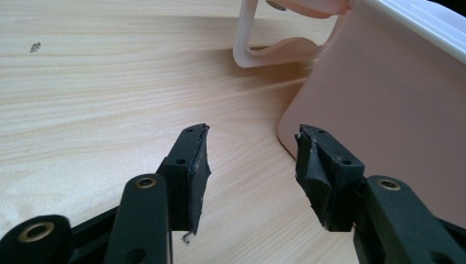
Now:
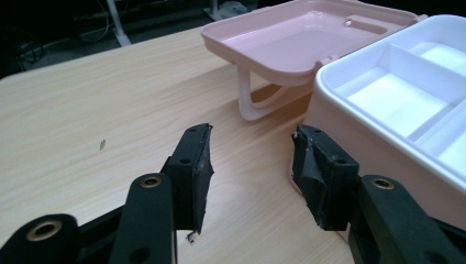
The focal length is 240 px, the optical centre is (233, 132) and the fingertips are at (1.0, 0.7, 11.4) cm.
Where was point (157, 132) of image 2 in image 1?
[122, 54]
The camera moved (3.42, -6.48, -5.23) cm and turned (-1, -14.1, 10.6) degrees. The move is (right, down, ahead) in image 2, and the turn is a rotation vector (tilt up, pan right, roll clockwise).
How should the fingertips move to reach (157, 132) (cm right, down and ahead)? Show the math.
Same point in image 1: (122, 54)
Lens distortion: small
With the camera's turn undone = (122, 54) rotated by (1, 14.1, -10.6) degrees = (175, 71)
Shift in y = 71 − 132 = -61 px
Pixels from centre = 71 − 132 = -61 px
Depth = (focal length × move down − pixels from centre × move ahead) ÷ shift = (240 × (-6.48) − (-61) × (-5.23)) ÷ (-61) = (-1555.2 − 319.03) ÷ (-61) = -1874.23 ÷ (-61) = 30.7 cm
Right of the camera = (x − centre x) × depth ÷ focal length = (157 − 233) × 30.7 ÷ 240 = -9.7 cm
Down from the camera = (y − centre y) × depth ÷ focal length = (132 − 132) × 30.7 ÷ 240 = 0.0 cm
Offset = (right, down, depth) − fingertips = (-9.7, 0.0, 30.7) − (1.0, 0.7, 11.4) = (-10.7, -0.7, 19.3) cm
Would the fingertips close on that exact spot? no
